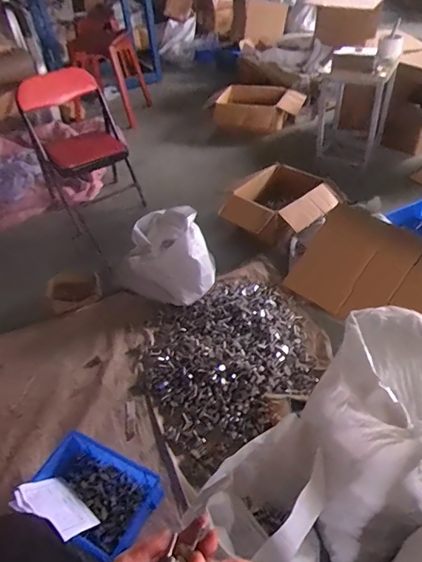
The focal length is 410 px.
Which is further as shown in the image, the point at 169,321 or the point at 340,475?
the point at 169,321

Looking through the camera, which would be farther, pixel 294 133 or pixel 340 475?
pixel 294 133

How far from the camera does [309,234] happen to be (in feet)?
4.867

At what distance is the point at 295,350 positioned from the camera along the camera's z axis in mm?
1125

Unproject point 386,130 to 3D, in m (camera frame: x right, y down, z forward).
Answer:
(0.837, -0.720, 1.982)

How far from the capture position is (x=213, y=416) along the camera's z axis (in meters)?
1.017

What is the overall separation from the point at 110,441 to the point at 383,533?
608 mm

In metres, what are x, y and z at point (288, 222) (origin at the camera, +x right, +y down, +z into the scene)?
(0.279, -0.209, 1.494)

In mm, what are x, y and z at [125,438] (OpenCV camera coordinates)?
(-206, 382, 1001)

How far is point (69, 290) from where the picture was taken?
137.9cm

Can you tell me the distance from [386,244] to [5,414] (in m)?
1.205

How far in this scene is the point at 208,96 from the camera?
247.2 cm

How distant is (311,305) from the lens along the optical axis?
1278 millimetres

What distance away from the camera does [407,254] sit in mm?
1230

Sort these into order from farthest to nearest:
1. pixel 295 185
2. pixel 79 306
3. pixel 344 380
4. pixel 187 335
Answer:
1. pixel 295 185
2. pixel 79 306
3. pixel 187 335
4. pixel 344 380

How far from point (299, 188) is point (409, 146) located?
71.9 centimetres

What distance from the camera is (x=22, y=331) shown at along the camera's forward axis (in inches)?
49.58

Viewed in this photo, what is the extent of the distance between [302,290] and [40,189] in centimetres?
136.6

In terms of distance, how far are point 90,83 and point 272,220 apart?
0.998 m

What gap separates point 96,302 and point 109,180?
35.81 inches

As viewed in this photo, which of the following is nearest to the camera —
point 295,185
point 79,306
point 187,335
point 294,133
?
point 187,335

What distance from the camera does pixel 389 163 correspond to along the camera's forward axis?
1.979 meters
